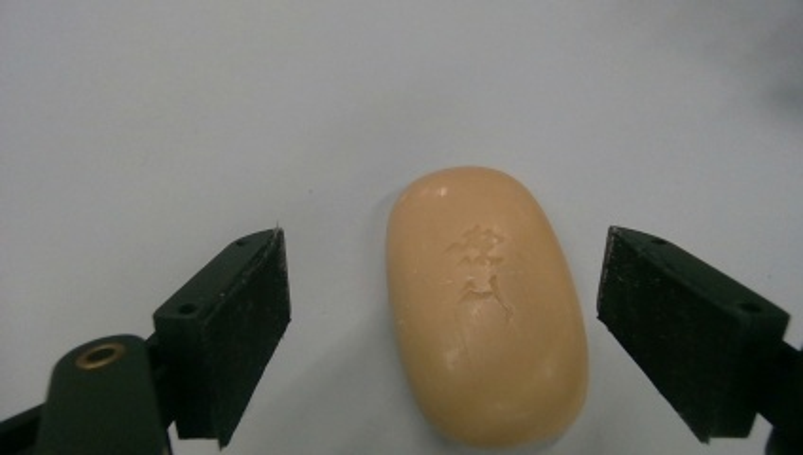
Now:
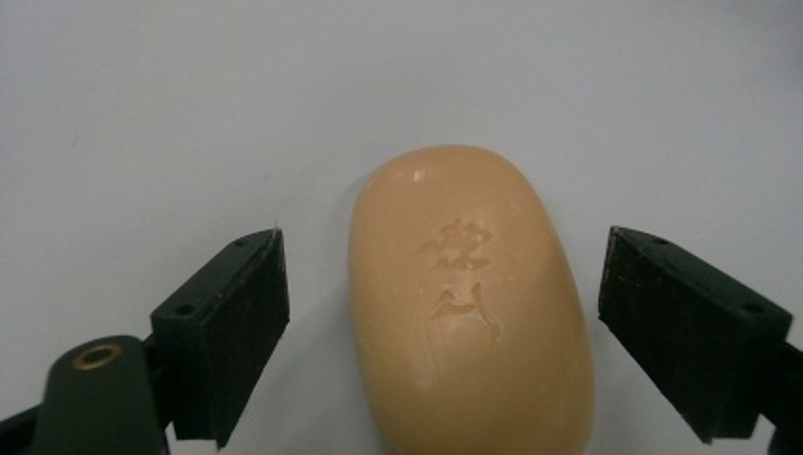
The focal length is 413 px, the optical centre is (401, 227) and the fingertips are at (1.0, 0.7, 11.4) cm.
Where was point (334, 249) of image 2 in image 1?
[370, 252]
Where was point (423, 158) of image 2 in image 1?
[445, 177]
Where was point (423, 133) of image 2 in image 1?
[442, 157]
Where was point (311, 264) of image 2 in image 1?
[351, 264]
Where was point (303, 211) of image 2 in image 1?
[340, 222]
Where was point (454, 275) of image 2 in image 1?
[475, 269]
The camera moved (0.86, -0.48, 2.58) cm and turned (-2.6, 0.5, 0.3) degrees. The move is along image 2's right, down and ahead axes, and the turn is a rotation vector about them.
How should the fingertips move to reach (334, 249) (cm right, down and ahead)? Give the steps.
Same point in image 1: (370, 252)
Lens distortion: small
With the camera's turn undone = (370, 252) rotated by (2.6, -0.5, -0.3) degrees = (367, 233)
Shift in x = 367 - 334 = 33 px
Pixels from centre = 367 - 401 = -34 px
Depth = (focal length · move right - pixels from centre · move ahead) / shift = (413 · 0.86 - (-34) · 2.58) / 33 = (355.18 - (-87.72)) / 33 = 442.9 / 33 = 13.4 cm
Right of the camera = (x - centre x) · depth / focal length = (334 - 401) · 13.4 / 413 = -2.2 cm
Down from the camera = (y - centre y) · depth / focal length = (249 - 227) · 13.4 / 413 = 0.7 cm
From the fingertips = (right, down, depth) - fingertips = (-2.2, 0.7, 13.4) - (1.0, 0.7, 11.4) = (-3.2, 0.0, 2.0) cm
If I closed now, would that point be between the fingertips? no
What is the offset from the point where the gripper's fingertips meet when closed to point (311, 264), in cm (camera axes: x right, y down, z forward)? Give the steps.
Same point in image 1: (351, 264)
Lens distortion: small
With the camera's turn undone = (351, 264) rotated by (2.6, -0.5, -0.3) degrees = (348, 245)
Shift in x = 348 - 311 = 37 px
Pixels from centre = 348 - 401 = -53 px
Depth = (focal length · move right - pixels from centre · move ahead) / shift = (413 · 0.86 - (-53) · 2.58) / 37 = (355.18 - (-136.74)) / 37 = 491.92 / 37 = 13.3 cm
Right of the camera = (x - centre x) · depth / focal length = (311 - 401) · 13.3 / 413 = -2.9 cm
Down from the camera = (y - centre y) · depth / focal length = (264 - 227) · 13.3 / 413 = 1.2 cm
From the fingertips = (right, down, depth) - fingertips = (-2.9, 1.2, 13.3) - (1.0, 0.7, 11.4) = (-3.9, 0.5, 1.9) cm
If I closed now, would that point be between the fingertips? no
